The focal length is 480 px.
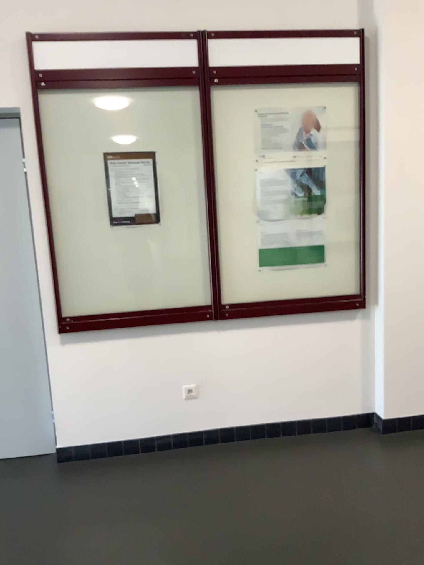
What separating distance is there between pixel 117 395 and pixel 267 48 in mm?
2164

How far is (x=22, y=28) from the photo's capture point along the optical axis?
97.9 inches

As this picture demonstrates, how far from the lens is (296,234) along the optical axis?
111 inches

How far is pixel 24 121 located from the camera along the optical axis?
2533 mm

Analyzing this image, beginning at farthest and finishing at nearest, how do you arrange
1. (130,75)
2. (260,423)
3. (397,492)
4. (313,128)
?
(260,423), (313,128), (130,75), (397,492)

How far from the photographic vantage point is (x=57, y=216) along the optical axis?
263 cm

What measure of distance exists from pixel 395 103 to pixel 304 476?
212 cm

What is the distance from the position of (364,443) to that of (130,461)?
4.58 feet

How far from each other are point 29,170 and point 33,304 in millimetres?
775

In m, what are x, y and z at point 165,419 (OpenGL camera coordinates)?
(-0.29, -0.85, -2.90)

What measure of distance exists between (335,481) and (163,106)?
221 centimetres

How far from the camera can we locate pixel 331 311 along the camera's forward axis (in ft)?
9.59

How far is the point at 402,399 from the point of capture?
2977 mm

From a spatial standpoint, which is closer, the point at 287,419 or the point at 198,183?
the point at 198,183

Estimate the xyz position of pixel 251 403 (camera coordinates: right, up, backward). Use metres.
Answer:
(0.24, -0.77, -2.96)

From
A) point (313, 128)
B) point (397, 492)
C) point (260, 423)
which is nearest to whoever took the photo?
point (397, 492)

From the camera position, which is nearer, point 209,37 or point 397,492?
point 397,492

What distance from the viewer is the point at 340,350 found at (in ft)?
9.78

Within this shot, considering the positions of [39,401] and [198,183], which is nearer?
[198,183]

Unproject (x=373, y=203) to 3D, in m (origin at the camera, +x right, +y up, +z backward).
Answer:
(0.95, 0.46, -2.82)

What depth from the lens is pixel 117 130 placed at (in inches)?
103

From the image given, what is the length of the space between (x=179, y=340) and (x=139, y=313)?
11.4 inches

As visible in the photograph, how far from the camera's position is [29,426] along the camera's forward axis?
2906mm
